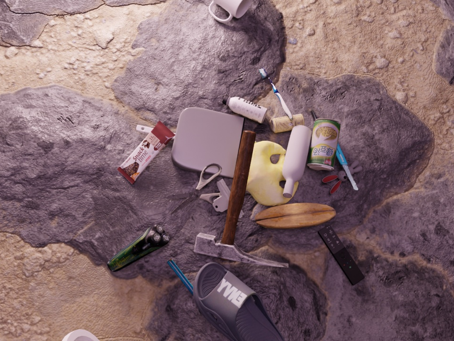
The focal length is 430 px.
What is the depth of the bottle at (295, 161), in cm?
104.9
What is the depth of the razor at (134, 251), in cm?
97.3
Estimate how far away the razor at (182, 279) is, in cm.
98.3
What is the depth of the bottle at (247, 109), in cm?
111.2
